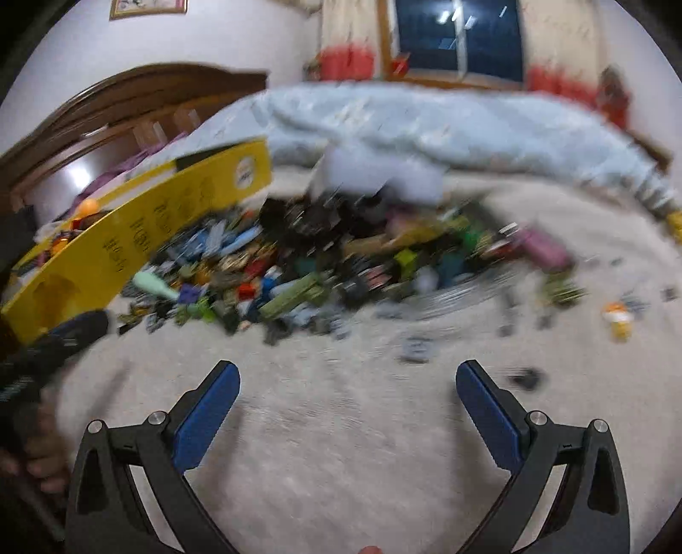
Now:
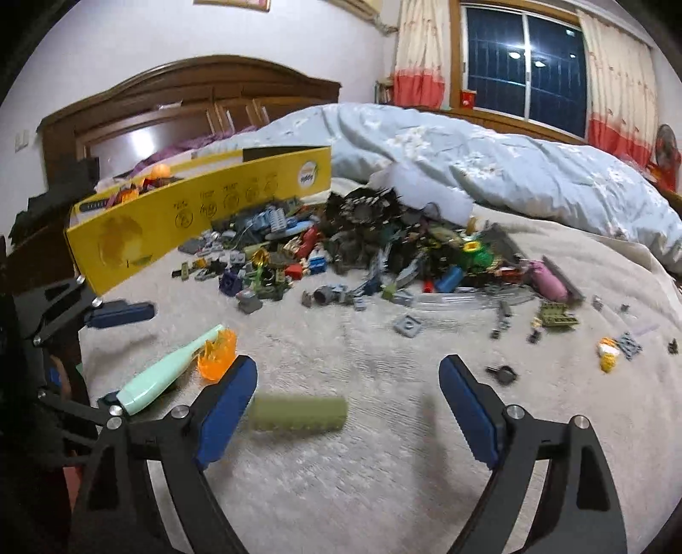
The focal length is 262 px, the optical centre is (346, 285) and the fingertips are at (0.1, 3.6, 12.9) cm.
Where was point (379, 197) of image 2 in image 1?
[330, 197]
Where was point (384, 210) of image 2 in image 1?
[339, 211]
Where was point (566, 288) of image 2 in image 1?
[561, 254]
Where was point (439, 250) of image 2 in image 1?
[419, 242]
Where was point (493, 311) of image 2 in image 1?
[494, 301]
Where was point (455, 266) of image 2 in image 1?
[440, 256]
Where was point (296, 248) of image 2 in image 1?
[244, 261]
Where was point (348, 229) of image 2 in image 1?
[303, 239]
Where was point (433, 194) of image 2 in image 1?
[389, 172]
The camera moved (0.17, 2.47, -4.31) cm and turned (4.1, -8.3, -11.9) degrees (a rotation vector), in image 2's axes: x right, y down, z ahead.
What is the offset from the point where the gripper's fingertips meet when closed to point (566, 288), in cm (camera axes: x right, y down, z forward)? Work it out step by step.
Match in image 1: (561, 254)
Lens distortion: significant, but it mostly cancels in the depth
Without the rotation = (561, 254) rotated by (-4.1, 8.3, 11.9) degrees = (634, 325)
Shift in x = 634 - 566 = 68 px
Pixels from centre = 634 - 346 = 288 px
Depth = (focal length · move right - pixels from centre · move ahead) / shift = (262 · 0.17 - 288 · (-4.31)) / 68 = (44.54 - (-1241.28)) / 68 = 1285.82 / 68 = 18.9 cm
Right of the camera ≈ 21.5 cm
Down from the camera ≈ 0.3 cm
Offset = (right, down, depth) - fingertips = (21.5, 0.3, 18.9) - (0.1, 3.6, 12.9) = (21.4, -3.3, 6.0) cm
Is that point where the fingertips would close? no
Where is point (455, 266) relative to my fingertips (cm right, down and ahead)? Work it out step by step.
Match in image 1: (440, 256)
Lens distortion: small
Without the rotation = (440, 256) rotated by (-4.1, 8.3, 11.9) degrees = (487, 299)
Shift in y = 299 - 266 = 33 px
Pixels from centre = 299 - 285 = 14 px
Depth = (focal length · move down - pixels from centre · move ahead) / shift = (262 · 2.47 - 14 · (-4.31)) / 33 = (647.14 - (-60.34)) / 33 = 707.48 / 33 = 21.4 cm
Right of the camera ≈ 9.5 cm
Down from the camera ≈ -1.7 cm
Offset = (right, down, depth) - fingertips = (9.5, -1.7, 21.4) - (0.1, 3.6, 12.9) = (9.4, -5.3, 8.5) cm
Is that point where the fingertips would close? no
